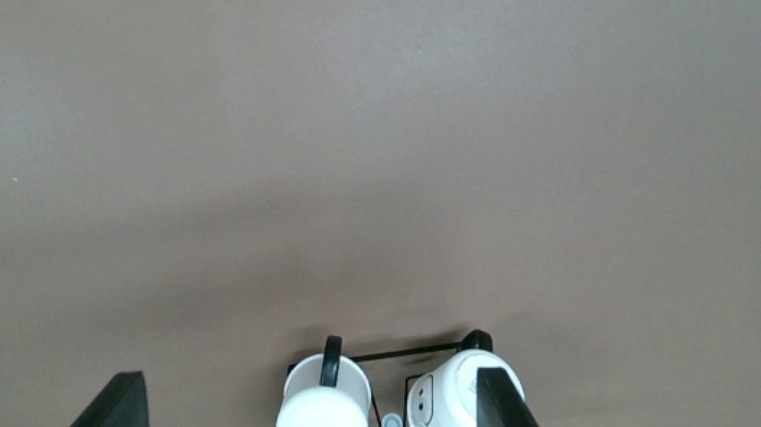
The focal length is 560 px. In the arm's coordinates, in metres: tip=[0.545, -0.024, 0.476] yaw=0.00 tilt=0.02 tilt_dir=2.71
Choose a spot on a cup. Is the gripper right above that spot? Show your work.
Cup: pixel (322, 421)
Where the gripper would land: (346, 183)
Offset right in the picture ~ -0.021 m
Offset up in the picture ~ -0.208 m
Picture right, in the arm's axes = (cos(yaw), sin(yaw)) = (cos(0.00), sin(0.00)) = (1.000, 0.000)
Picture up, in the arm's axes = (-sin(yaw), cos(yaw)) = (0.000, 1.000)
Move = offset right * picture right + offset up * picture up = -0.021 * (1.000, 0.000) + (-0.208) * (0.000, 1.000) = (-0.021, -0.208) m
Target = tip + move = (0.545, -0.024) + (-0.021, -0.208) = (0.524, -0.232) m
Distance to move = sqrt((-0.021)**2 + (-0.208)**2) = 0.209 m
Lined up (within 0.02 m)? 0.209 >= 0.02, so no
